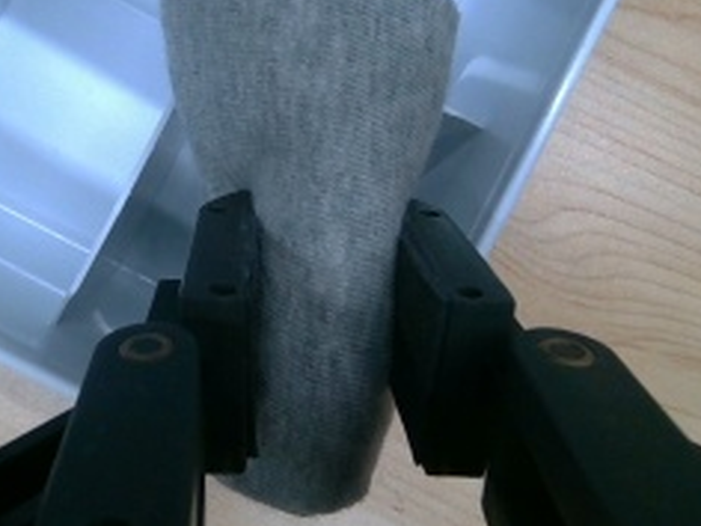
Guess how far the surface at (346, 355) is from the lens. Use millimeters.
89 mm from the camera.
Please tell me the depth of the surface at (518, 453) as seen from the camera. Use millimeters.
Depth: 74 mm.
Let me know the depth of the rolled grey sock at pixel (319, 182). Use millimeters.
86 mm, roughly.
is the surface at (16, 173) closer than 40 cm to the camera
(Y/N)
Y
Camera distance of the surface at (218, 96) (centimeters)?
It's 9 cm away.
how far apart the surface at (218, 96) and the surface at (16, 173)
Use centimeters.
Approximately 11 cm.
